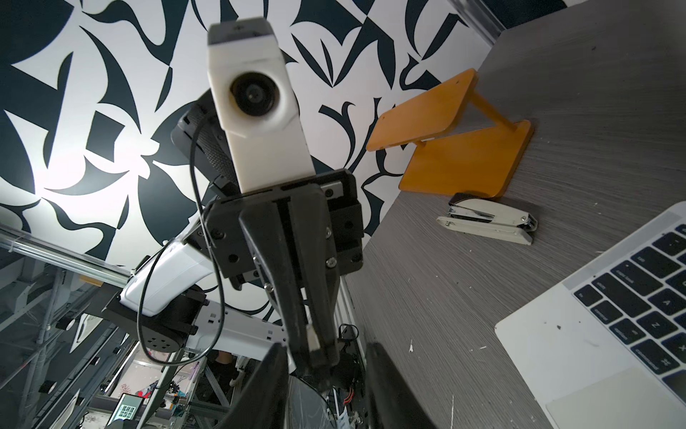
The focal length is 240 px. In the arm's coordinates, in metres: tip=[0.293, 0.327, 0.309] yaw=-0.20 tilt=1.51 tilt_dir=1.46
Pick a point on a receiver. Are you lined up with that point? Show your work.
Receiver: pixel (313, 338)
Going straight down, the gripper lands at: (331, 353)
Offset right in the picture ≈ 0.000 m
Offset up in the picture ≈ 0.003 m
Picture right, in the arm's axes = (cos(yaw), sin(yaw)) = (cos(-0.20), sin(-0.20)) = (0.980, -0.199)
Picture up, in the arm's axes = (-sin(yaw), cos(yaw)) = (0.199, 0.980)
Move = offset right · picture right + offset up · picture up = 0.000 · (0.980, -0.199) + 0.003 · (0.199, 0.980) = (0.001, 0.003) m
New position = tip + move = (0.293, 0.327) + (0.001, 0.003) = (0.294, 0.330) m
Length of the move = √(0.001² + 0.003²) = 0.003 m
Lined up (within 0.02 m)? 0.003 < 0.02, so yes
